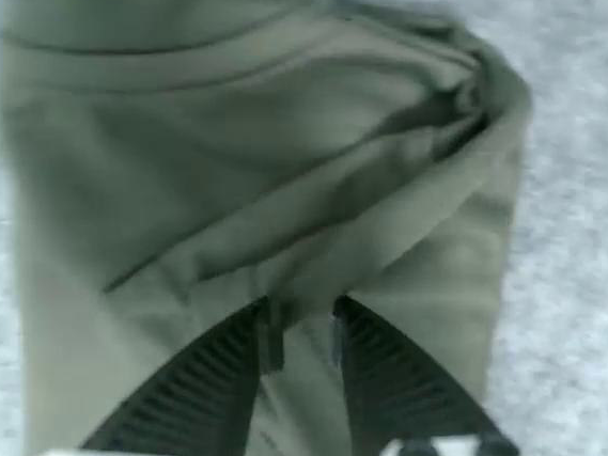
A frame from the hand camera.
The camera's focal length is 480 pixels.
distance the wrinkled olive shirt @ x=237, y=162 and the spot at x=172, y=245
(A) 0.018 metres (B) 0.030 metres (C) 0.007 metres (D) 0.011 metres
(B)
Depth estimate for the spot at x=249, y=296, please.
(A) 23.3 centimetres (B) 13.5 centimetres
(B)
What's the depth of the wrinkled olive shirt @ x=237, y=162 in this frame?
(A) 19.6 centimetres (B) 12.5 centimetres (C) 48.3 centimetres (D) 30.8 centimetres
(B)
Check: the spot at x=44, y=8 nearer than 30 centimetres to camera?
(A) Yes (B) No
(A)
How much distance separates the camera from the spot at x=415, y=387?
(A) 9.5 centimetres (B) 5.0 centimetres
(A)
